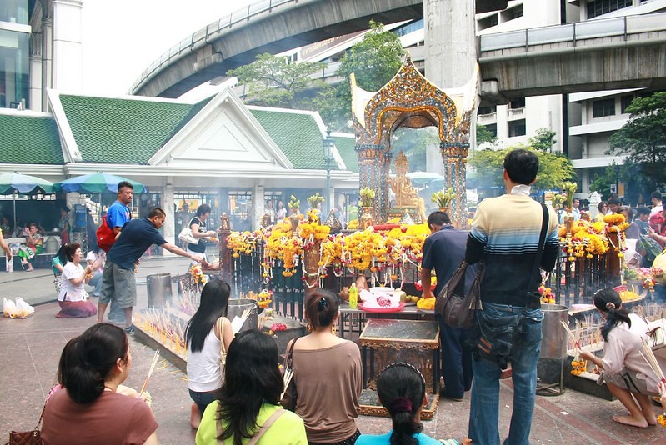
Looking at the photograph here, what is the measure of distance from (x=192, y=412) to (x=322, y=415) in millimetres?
1927

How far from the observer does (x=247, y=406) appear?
2607 millimetres

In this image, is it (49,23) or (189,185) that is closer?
(189,185)

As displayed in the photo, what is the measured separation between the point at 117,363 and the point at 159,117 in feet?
73.9

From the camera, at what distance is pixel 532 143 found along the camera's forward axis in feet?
142

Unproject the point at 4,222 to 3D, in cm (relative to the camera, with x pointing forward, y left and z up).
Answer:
(1953, 1155, -1)

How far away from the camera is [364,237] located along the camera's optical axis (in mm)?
7238

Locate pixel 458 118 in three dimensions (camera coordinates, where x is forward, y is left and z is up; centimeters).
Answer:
(1172, -266, 219)

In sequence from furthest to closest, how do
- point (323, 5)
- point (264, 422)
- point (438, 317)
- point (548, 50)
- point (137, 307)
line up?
point (323, 5), point (548, 50), point (137, 307), point (438, 317), point (264, 422)

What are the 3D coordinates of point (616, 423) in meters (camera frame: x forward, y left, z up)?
(5.02, -2.56, -1.82)

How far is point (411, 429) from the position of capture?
2.58 meters

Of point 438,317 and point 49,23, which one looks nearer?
point 438,317

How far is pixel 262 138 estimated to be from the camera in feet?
78.0

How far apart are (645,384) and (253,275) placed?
579 cm

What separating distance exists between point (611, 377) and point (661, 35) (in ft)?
67.6

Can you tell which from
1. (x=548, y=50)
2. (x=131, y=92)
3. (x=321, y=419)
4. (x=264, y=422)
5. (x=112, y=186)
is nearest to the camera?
(x=264, y=422)

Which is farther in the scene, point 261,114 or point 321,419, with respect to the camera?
point 261,114

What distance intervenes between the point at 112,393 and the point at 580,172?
50.5 m

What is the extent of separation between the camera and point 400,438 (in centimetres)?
261

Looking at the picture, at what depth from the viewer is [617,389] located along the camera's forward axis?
5.04 meters

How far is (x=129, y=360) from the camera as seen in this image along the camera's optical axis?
290cm

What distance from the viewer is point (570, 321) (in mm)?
7266

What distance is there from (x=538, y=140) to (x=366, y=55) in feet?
75.5
